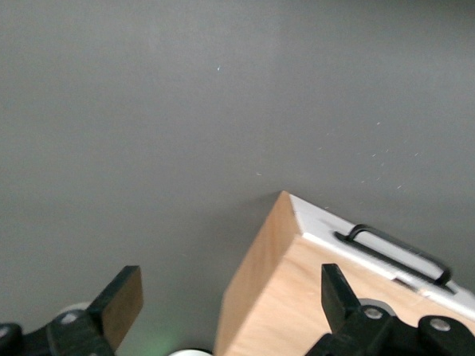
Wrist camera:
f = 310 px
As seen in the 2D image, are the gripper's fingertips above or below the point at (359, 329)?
above
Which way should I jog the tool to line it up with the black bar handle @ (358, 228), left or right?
right
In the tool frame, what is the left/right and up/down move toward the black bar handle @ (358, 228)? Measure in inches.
6.4 in to the right, 1.9 in down
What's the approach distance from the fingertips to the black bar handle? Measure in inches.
10.7 in
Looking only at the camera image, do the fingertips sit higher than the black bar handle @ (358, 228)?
no
